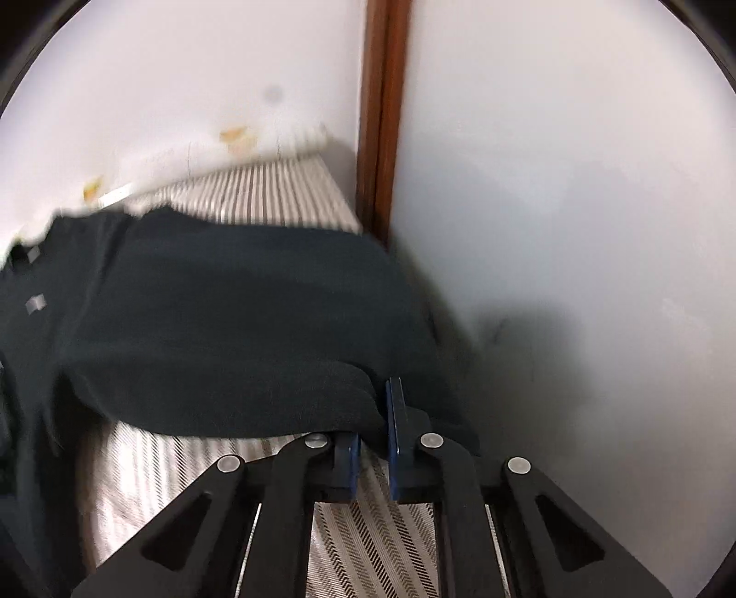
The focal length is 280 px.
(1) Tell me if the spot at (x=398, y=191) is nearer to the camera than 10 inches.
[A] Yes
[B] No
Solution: [B]
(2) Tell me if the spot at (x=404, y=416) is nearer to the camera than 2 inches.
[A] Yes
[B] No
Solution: [B]
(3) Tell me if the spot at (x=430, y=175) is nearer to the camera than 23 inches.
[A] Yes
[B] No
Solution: [A]
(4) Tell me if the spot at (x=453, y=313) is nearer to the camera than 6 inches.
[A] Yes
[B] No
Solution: [B]
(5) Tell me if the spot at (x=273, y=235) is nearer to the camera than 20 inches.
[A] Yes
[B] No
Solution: [A]
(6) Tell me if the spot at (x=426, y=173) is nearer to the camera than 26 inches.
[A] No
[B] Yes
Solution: [B]
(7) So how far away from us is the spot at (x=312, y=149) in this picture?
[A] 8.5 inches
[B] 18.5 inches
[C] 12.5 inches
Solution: [C]
